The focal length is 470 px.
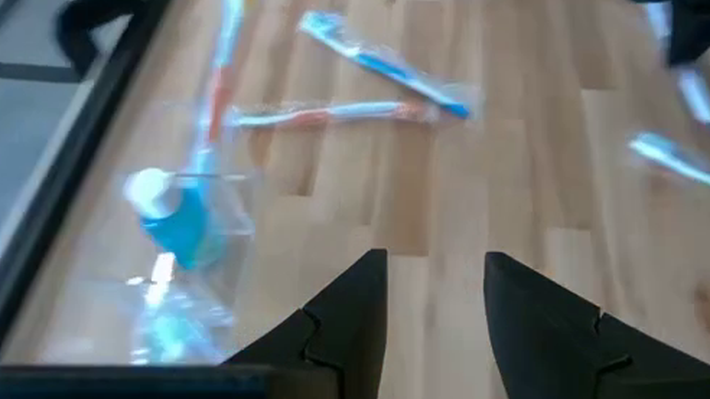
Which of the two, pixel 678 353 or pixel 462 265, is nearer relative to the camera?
pixel 678 353

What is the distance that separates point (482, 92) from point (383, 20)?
0.434 feet

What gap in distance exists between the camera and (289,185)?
37.5 cm

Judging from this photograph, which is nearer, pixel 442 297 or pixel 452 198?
pixel 442 297

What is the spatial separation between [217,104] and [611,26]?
1.270 feet

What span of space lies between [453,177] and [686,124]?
212 mm

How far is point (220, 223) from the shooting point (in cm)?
34.4

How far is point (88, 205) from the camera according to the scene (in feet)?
1.240

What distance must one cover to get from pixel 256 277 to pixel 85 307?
116mm

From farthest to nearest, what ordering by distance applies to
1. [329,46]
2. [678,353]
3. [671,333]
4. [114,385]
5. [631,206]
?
[329,46]
[631,206]
[671,333]
[678,353]
[114,385]

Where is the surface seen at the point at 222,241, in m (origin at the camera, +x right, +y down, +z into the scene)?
(-0.094, 0.030, 0.347)

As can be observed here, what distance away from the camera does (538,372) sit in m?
0.074

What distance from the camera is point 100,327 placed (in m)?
0.327

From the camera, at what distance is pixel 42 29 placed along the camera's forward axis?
1.907 m

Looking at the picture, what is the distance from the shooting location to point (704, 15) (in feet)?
1.127

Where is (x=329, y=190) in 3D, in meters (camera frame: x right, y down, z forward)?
(-0.019, -0.007, 0.369)

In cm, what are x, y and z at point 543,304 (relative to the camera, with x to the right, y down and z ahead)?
(3.1, 1.7, 7.5)

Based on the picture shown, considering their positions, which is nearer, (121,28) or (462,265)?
(462,265)

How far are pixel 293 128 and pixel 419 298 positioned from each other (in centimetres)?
18.1

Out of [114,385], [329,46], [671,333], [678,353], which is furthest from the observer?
[329,46]

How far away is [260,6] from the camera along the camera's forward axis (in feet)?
1.597

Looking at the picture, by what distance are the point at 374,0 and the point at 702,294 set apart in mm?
395

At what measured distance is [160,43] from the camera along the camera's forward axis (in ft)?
1.530
